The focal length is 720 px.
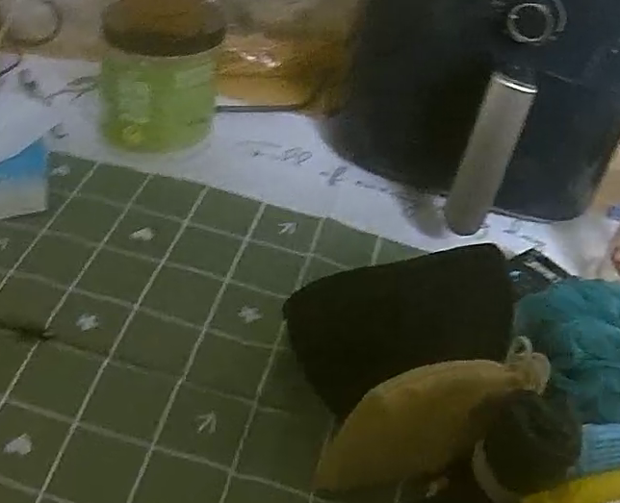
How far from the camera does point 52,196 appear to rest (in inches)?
20.15

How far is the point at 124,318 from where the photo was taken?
0.43m

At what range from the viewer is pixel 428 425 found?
1.105 feet

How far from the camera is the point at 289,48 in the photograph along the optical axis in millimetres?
701

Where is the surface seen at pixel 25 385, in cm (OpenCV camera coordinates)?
(-16.4, 7.1, 38.3)

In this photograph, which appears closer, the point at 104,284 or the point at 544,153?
the point at 104,284

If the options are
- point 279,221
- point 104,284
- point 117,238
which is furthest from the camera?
point 279,221

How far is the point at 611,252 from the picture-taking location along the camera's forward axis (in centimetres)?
52.2

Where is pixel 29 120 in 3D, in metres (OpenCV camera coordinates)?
(-0.202, -0.103, 0.492)

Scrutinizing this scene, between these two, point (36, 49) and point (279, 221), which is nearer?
point (279, 221)

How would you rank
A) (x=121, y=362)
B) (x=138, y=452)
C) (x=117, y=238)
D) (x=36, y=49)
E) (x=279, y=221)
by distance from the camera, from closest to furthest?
(x=138, y=452), (x=121, y=362), (x=117, y=238), (x=279, y=221), (x=36, y=49)

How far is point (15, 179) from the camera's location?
18.73 inches

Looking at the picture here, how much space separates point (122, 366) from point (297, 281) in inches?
5.39

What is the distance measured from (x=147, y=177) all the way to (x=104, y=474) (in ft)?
0.86

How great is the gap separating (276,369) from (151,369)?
2.95 inches

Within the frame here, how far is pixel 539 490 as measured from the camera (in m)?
0.34

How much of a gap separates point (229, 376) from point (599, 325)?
0.22 meters

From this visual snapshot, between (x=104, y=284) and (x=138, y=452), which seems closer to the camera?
(x=138, y=452)

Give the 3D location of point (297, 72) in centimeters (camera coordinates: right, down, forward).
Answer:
(-1.3, -17.8, 69.4)

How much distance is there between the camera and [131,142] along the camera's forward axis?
55.1 centimetres

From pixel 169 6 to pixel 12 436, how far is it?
1.000 feet

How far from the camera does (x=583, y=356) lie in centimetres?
38.5

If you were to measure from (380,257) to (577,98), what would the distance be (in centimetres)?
19.3
